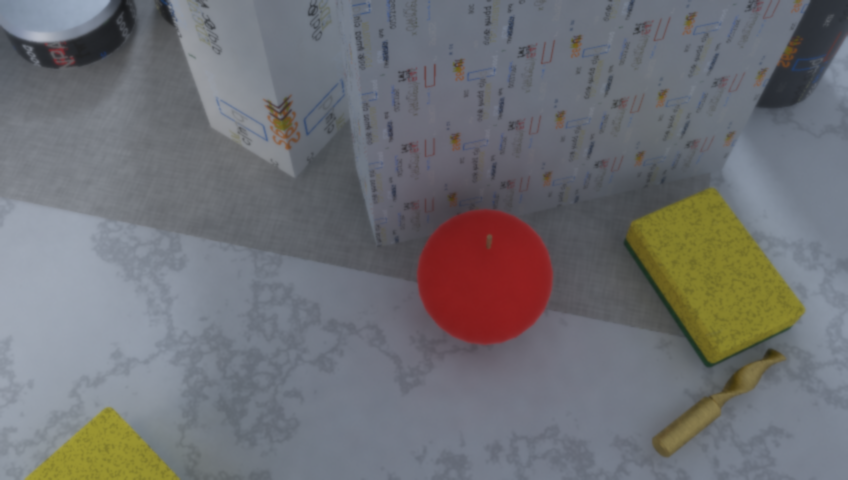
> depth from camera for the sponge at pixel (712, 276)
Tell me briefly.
Looking through the camera, the sponge at pixel (712, 276) is about 48 cm away.
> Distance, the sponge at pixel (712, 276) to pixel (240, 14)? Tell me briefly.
The distance of the sponge at pixel (712, 276) from pixel (240, 14) is about 28 cm.
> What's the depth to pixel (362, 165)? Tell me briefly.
From the lens, pixel (362, 165) is about 49 cm away.
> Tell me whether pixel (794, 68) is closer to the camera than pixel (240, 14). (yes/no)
no
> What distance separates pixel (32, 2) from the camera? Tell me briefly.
The distance from the camera to pixel (32, 2) is 57 cm.
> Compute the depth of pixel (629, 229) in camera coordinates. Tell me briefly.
Looking through the camera, pixel (629, 229) is about 51 cm away.
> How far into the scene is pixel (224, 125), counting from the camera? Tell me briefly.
The z-distance from the camera to pixel (224, 125) is 55 cm.
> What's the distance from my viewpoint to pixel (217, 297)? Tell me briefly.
From the lens, pixel (217, 297) is about 51 cm away.
